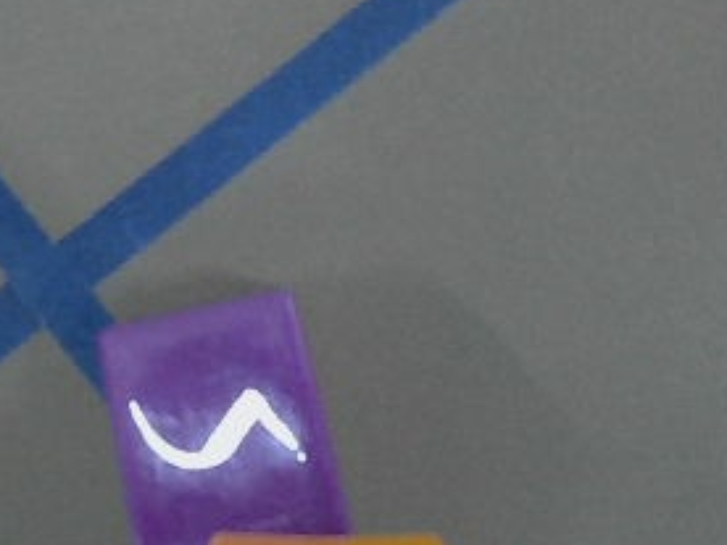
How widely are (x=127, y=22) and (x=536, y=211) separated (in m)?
0.077

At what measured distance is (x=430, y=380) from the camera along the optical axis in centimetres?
21.0

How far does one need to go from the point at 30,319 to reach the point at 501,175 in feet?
0.276

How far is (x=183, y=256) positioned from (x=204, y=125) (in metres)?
0.023

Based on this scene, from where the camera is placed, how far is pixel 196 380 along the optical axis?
18.7cm

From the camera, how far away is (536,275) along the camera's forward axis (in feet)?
0.695

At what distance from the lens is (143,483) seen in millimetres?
185

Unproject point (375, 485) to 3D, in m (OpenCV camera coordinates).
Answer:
(0.002, 0.036, 0.210)

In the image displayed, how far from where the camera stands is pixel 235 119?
0.675 feet

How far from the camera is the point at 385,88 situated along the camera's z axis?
20.8cm

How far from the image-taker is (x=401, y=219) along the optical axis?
20.9cm

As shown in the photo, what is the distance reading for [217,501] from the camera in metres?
0.186

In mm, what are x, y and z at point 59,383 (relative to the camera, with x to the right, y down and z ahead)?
(-51, 19, 203)

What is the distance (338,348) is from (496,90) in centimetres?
5.2

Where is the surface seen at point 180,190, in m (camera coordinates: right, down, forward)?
(-0.031, -0.014, 0.205)

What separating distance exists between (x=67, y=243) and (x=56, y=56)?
3.2 cm

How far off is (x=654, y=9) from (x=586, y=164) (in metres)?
0.029

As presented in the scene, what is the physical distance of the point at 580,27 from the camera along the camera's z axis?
0.695 feet
